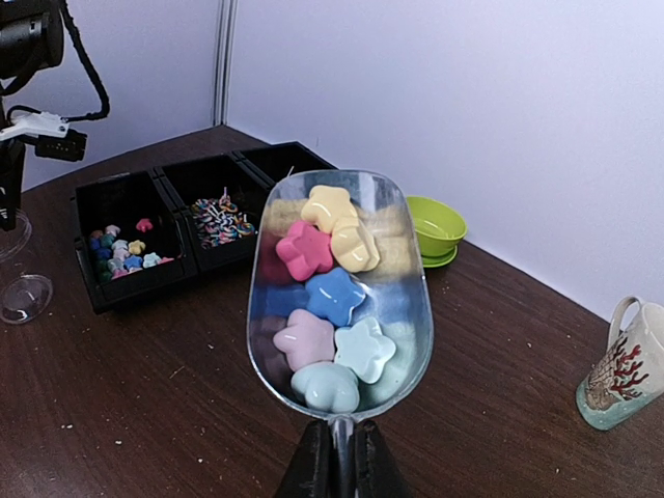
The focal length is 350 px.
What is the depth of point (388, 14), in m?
0.498
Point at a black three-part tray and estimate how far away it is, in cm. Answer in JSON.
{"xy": [160, 194], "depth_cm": 37.3}
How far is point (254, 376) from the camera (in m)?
0.306
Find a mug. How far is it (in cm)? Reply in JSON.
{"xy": [626, 381], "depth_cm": 25.9}
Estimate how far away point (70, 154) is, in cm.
26.3
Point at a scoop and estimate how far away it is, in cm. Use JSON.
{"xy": [395, 285], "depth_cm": 13.2}
